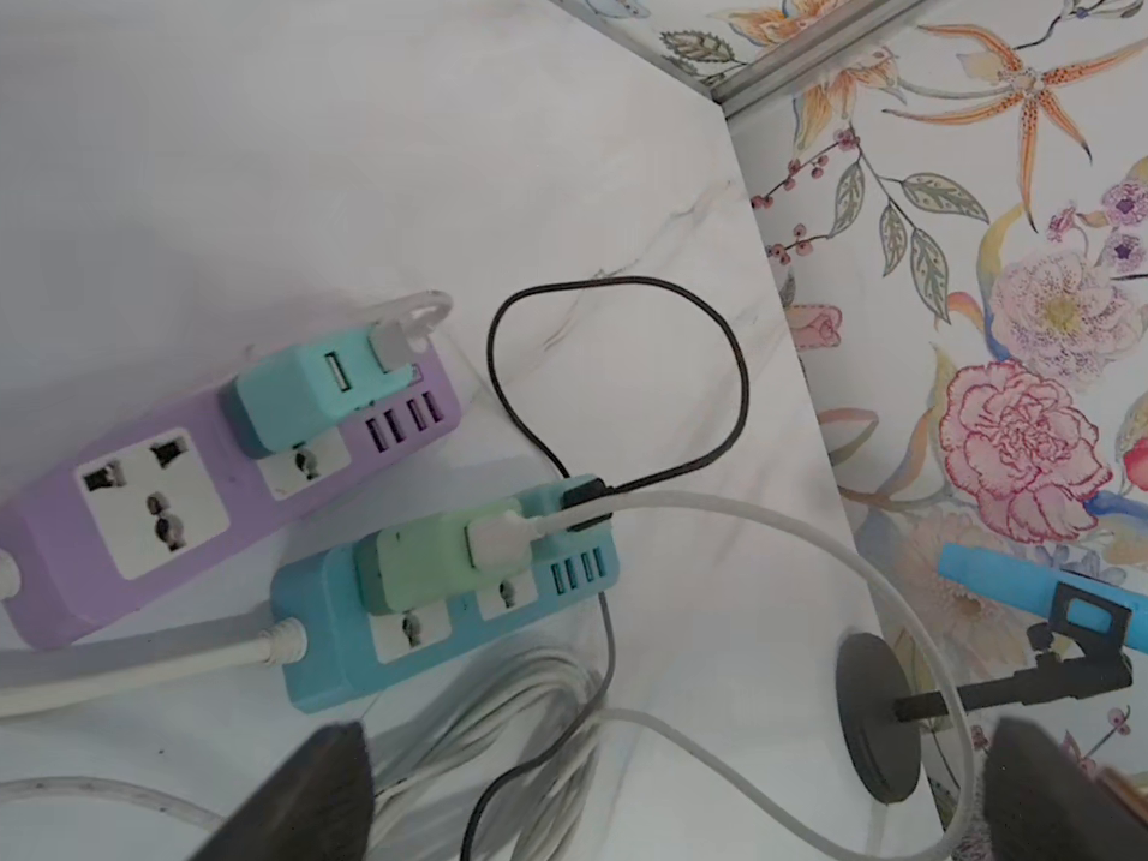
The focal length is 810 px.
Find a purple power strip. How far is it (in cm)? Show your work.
Location: (160, 501)
Endpoints: (177, 401), (253, 542)
Size in pixels = sqrt((253 - 177)^2 + (542 - 401)^2) = 160 px
True size ≈ 4.7 cm
Depth = focal length * true size / size in pixels = 810 * 4.7 / 160 = 23.8 cm
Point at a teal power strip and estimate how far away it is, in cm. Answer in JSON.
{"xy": [369, 651], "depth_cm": 27.5}
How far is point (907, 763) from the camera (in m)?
0.615
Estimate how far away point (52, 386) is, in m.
0.250
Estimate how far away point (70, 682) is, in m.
0.218
